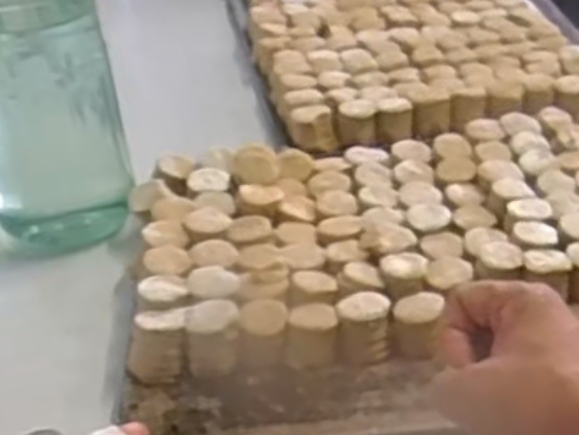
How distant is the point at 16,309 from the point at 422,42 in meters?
0.478

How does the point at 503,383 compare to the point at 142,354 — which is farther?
the point at 142,354

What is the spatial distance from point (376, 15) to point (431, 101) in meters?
0.218

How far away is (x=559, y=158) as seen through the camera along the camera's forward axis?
28.85 inches

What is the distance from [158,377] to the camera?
59.7 cm

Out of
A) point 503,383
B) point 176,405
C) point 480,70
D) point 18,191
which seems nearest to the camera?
point 503,383

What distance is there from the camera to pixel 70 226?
2.563 feet

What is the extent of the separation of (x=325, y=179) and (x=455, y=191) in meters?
0.103

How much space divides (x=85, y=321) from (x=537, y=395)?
1.161 feet

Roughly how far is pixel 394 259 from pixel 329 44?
1.246 feet

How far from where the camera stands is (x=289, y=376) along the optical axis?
59.8 centimetres

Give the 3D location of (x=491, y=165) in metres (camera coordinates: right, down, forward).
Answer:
(0.154, -0.040, 0.725)

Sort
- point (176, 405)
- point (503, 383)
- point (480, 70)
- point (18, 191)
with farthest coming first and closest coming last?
1. point (480, 70)
2. point (18, 191)
3. point (176, 405)
4. point (503, 383)

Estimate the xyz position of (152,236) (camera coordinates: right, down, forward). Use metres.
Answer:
(-0.091, 0.013, 0.676)

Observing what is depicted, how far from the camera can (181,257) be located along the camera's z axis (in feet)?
2.136

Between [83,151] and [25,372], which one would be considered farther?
[83,151]

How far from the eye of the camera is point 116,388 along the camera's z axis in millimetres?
615

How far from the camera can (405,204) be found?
703mm

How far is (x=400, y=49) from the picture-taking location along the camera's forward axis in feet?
3.092

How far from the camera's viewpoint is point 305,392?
0.583 meters

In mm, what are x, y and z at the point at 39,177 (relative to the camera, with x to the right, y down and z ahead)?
(-168, -27, 696)

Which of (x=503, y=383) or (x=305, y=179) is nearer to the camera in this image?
(x=503, y=383)

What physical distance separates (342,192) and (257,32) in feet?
1.072
